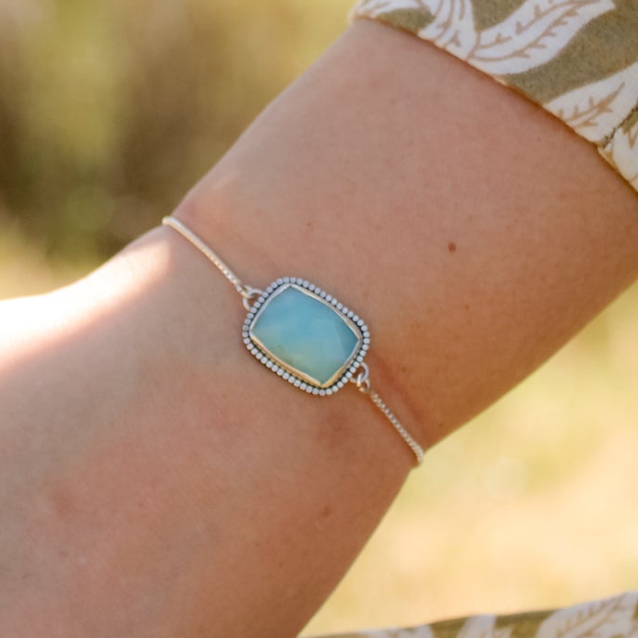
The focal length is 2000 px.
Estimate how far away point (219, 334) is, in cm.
30.4
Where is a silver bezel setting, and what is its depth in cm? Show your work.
Position in the image: (282, 366)
Opposite edges: (252, 302), (356, 370)
Size in the image = √((356 − 252)² + (370 − 302)²) = 124 px
Actual size ≈ 1.9 cm
Distance = focal length × actual size ÷ size in the image = 2000 × 1.9 ÷ 124 = 30.6 cm
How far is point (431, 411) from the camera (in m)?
0.313
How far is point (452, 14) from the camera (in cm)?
31.2
